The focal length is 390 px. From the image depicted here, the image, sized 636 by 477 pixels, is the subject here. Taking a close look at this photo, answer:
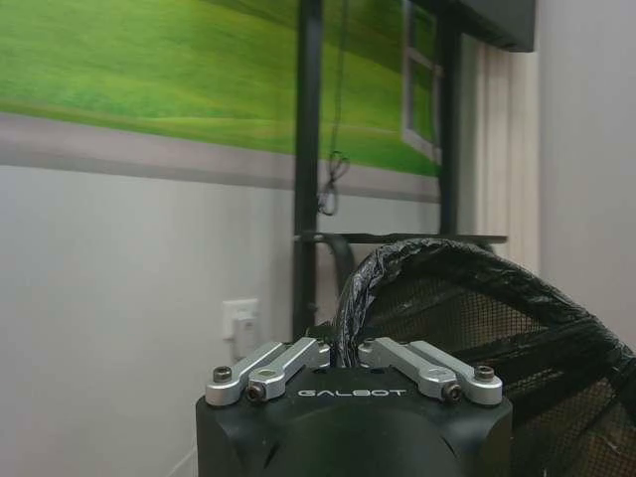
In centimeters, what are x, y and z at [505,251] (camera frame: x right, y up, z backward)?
(58.8, -2.5, -124.0)

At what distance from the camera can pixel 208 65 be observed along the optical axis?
0.818 meters

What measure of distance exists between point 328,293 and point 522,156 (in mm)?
822

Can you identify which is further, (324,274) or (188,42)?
(324,274)

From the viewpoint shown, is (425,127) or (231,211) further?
(425,127)

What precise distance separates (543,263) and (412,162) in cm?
63.3

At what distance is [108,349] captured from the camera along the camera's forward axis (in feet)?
2.374

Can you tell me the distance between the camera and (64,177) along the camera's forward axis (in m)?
0.674

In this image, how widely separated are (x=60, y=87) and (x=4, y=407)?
54.4 cm

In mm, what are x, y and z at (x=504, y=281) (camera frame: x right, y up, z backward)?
(139, -29, -295)

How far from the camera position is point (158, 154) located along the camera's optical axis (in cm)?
76.5

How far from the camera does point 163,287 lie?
77.9 cm

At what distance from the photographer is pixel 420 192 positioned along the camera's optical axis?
4.020 feet

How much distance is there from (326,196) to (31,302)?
59.7 cm

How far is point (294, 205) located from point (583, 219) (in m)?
1.040

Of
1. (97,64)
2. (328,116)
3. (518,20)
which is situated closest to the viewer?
(97,64)

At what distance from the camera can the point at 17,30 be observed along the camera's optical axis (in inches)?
24.90

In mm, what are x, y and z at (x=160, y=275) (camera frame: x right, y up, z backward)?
(-318, -63, -775)

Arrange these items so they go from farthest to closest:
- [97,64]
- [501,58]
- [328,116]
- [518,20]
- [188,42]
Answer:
1. [501,58]
2. [518,20]
3. [328,116]
4. [188,42]
5. [97,64]

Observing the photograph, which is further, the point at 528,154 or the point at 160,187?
the point at 528,154

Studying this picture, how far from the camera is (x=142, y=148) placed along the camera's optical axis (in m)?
0.748

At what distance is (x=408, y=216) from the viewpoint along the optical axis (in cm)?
119.5

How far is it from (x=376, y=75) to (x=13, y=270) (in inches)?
37.82
